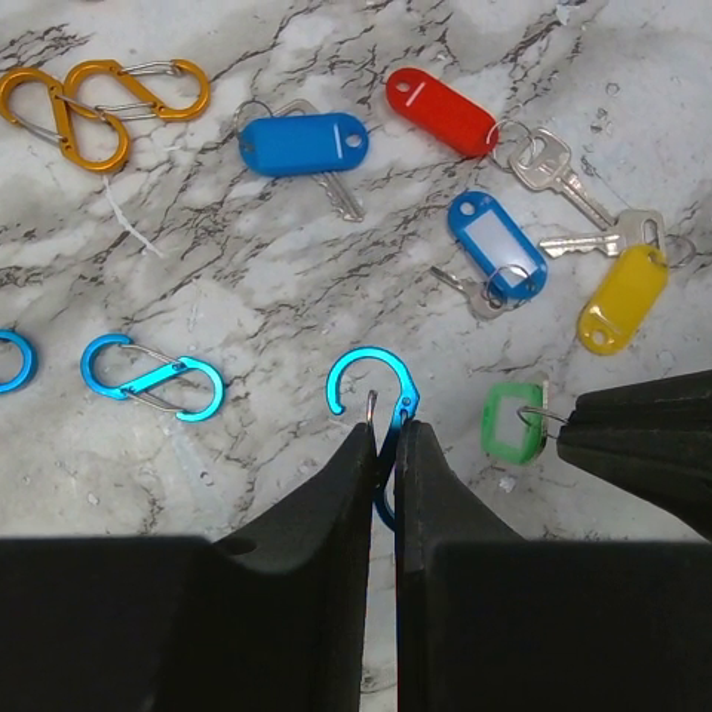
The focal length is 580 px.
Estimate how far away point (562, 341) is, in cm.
23.1
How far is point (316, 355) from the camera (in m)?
0.220
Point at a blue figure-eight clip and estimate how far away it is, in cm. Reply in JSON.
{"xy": [373, 378], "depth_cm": 22.2}
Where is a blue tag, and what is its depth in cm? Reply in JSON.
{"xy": [301, 146], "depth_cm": 21.8}
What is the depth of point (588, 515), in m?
0.228
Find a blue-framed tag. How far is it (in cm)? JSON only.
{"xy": [497, 245], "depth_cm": 22.6}
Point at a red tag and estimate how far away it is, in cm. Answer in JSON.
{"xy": [442, 111], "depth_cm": 22.5}
